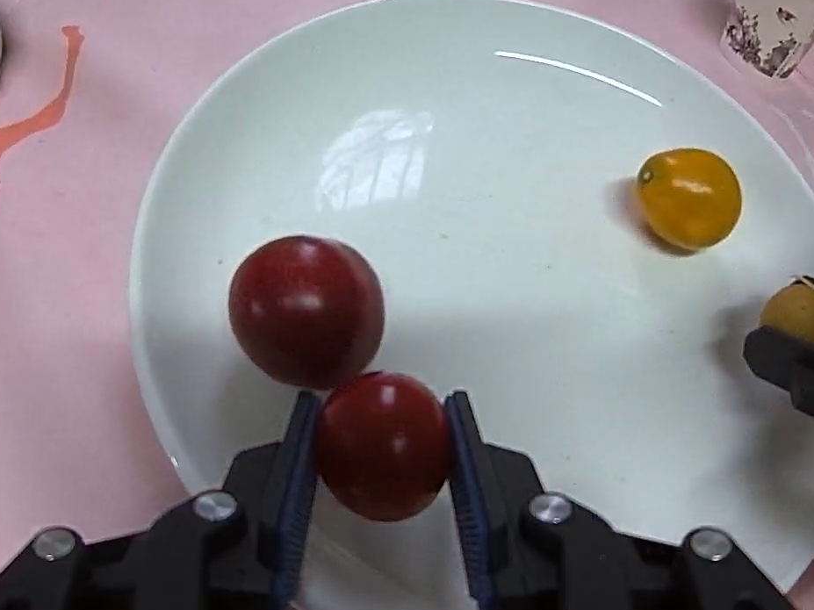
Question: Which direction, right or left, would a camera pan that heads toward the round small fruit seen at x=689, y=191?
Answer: right

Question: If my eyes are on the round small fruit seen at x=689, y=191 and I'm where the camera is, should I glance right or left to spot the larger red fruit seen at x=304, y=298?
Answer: left

